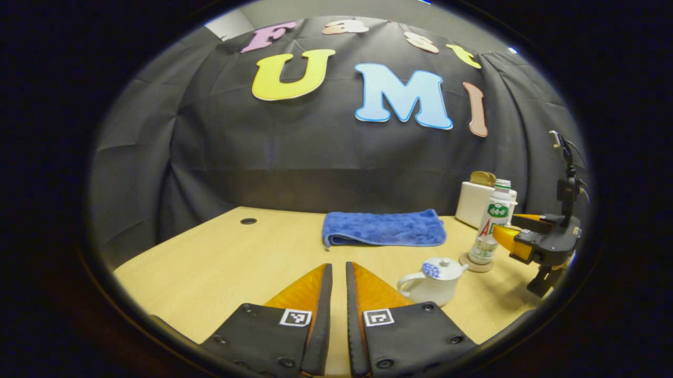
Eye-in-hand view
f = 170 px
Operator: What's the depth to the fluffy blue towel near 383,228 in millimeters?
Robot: 435 millimetres.
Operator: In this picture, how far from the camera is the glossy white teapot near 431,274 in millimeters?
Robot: 168 millimetres.
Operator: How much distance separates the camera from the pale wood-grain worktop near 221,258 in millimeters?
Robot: 271 millimetres.
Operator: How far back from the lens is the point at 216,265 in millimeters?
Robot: 239 millimetres.
